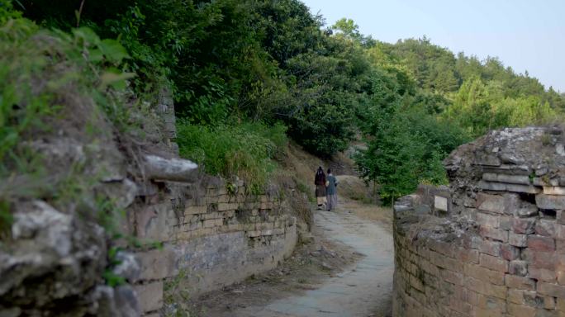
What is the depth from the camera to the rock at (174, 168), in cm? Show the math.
Opposite edges: (144, 166), (198, 172)
True size across the line of sight ≈ 30.8 cm
Size in the image = sqrt((198 - 144)^2 + (172 - 166)^2) = 54 px
Focal length ≈ 590 px
Distance = focal length * true size / size in the image = 590 * 30.8 / 54 = 336.5 cm
